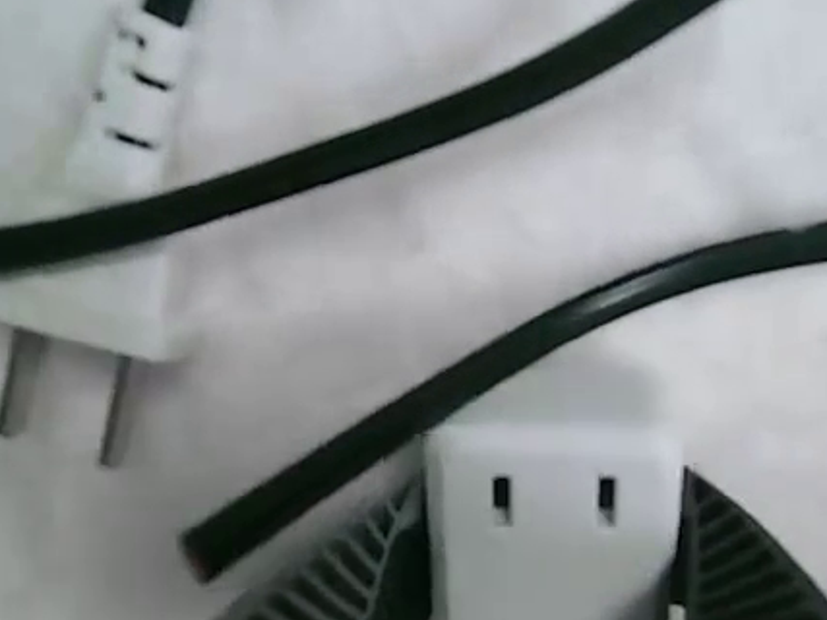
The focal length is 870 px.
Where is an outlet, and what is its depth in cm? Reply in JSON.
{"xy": [556, 475], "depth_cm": 10.3}
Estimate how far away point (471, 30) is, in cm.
10.7
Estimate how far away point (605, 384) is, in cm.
11.7
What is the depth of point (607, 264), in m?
0.117
